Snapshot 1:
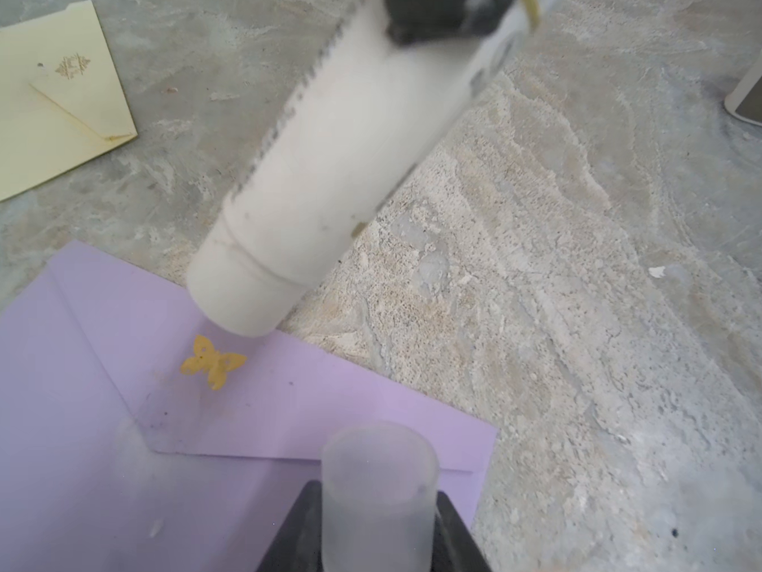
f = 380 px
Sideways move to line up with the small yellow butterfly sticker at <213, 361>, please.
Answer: Left 6cm.
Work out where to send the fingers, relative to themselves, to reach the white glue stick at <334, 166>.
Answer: Left 1cm, up 8cm, forward 0cm.
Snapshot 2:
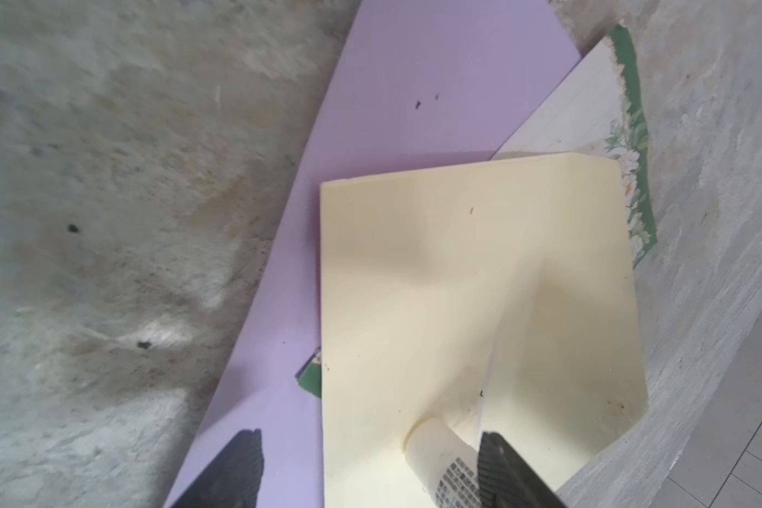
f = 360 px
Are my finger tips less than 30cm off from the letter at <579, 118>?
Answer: Yes.
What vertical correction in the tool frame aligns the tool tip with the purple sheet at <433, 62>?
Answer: Up 8cm.
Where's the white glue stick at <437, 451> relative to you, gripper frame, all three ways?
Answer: Right 3cm, down 5cm, forward 3cm.
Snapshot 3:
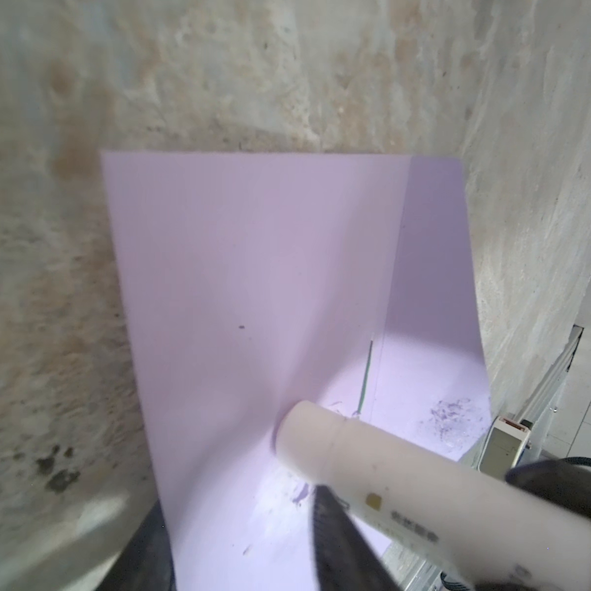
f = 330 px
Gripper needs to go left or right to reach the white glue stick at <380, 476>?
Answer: Right.
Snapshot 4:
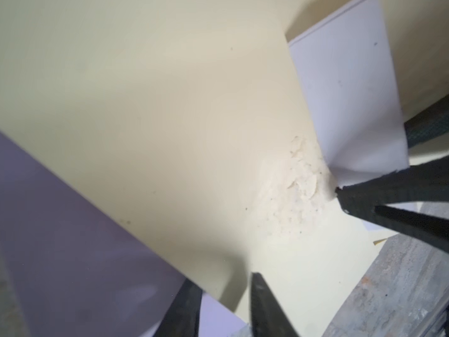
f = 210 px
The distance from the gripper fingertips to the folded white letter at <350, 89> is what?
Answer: 10cm.
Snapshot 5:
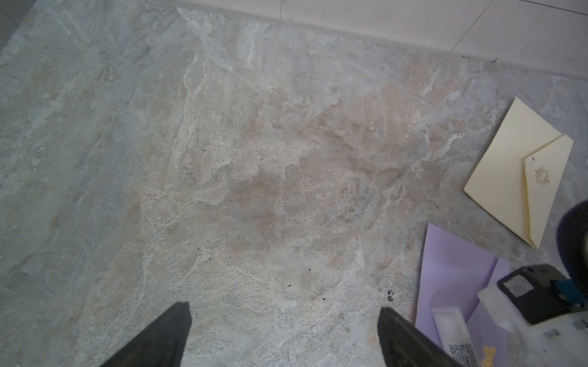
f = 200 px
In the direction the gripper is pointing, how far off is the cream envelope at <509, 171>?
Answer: 22cm.
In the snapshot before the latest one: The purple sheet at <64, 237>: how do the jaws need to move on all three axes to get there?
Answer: Left 5cm, up 3cm, back 1cm.
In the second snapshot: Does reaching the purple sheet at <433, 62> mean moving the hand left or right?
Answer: Right.
